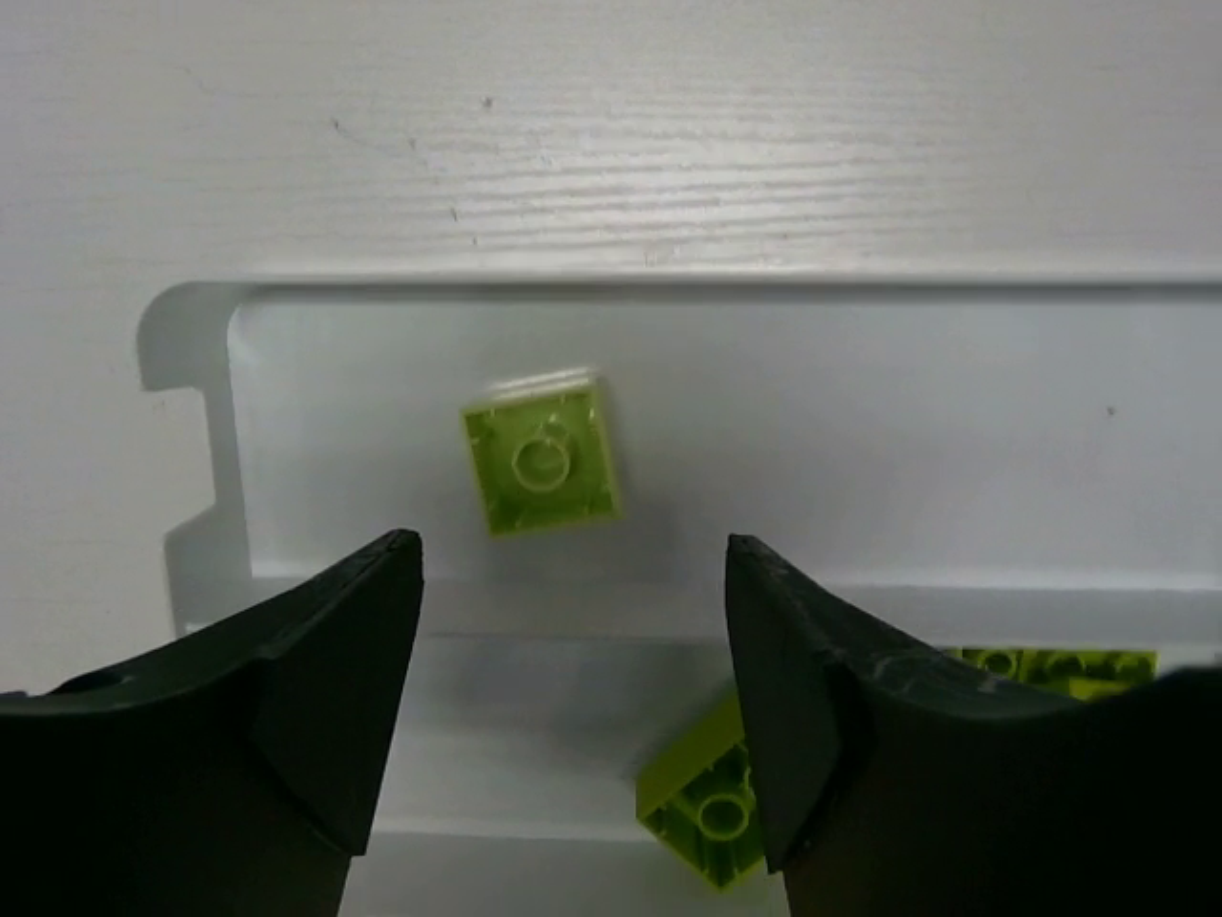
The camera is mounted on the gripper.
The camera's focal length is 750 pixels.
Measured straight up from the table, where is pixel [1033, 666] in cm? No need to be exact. 2 centimeters
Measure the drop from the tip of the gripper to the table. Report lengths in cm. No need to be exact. 5 centimeters
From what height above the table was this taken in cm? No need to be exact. 19 centimeters
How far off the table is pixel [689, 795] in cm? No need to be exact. 2 centimeters
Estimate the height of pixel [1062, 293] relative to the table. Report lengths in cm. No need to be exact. 0 centimeters
